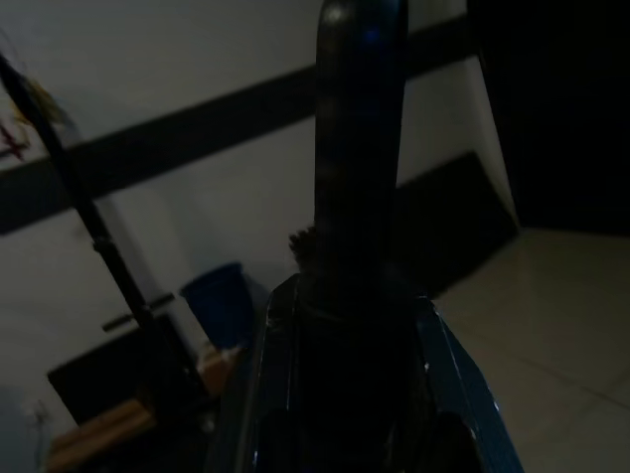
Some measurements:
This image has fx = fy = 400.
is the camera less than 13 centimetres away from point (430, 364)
Yep.
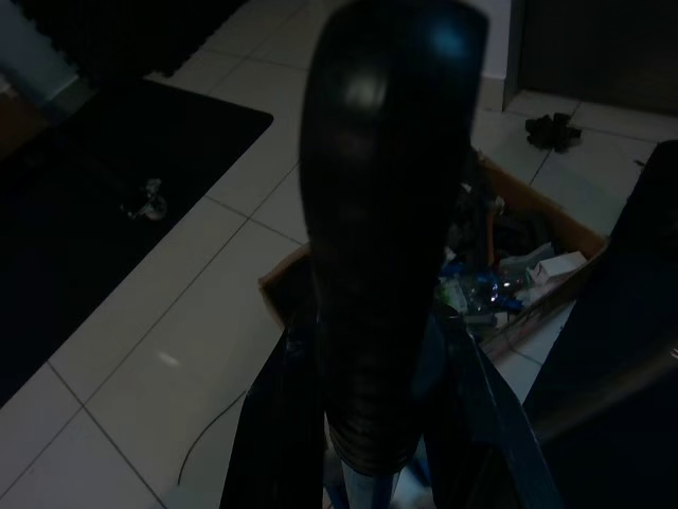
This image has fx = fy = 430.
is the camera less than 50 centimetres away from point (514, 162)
Nope.
